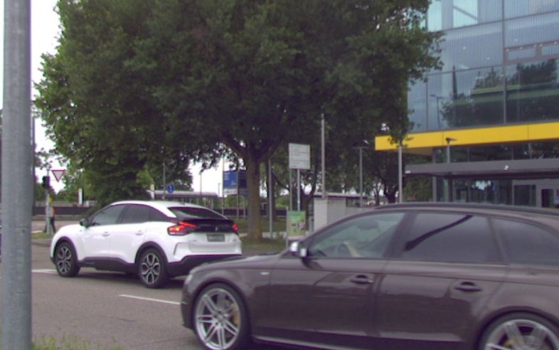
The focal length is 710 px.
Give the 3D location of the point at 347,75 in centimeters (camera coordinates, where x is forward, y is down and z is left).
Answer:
(2092, -285, -199)

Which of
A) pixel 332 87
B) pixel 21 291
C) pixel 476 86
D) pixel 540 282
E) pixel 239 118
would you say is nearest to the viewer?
pixel 540 282

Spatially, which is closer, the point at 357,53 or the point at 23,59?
the point at 23,59

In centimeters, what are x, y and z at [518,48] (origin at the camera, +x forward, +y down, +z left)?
(3521, -610, -1184)

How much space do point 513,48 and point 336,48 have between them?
592 inches

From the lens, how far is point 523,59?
3503 centimetres

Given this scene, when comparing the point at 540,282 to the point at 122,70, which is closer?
the point at 540,282

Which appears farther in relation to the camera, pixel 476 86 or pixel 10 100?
pixel 476 86

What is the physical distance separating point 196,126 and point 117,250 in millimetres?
9444

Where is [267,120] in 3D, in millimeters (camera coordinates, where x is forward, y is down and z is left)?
(23595, -1765, 391)

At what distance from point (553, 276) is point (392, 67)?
56.4 ft

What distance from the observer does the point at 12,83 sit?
4408 mm

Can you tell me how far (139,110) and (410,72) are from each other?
11195 millimetres

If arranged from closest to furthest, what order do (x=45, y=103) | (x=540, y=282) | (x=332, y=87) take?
(x=540, y=282) → (x=332, y=87) → (x=45, y=103)

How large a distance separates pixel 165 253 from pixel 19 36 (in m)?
7.60

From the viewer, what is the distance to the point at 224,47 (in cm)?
2112

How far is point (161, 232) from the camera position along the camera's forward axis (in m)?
11.8

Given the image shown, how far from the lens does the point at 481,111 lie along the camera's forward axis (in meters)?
48.5

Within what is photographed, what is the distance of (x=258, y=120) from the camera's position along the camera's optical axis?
23.0 m

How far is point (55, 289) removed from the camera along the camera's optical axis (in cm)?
1189

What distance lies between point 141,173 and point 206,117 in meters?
22.8

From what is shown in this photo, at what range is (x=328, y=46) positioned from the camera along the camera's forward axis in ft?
81.9

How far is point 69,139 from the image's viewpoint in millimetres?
43619
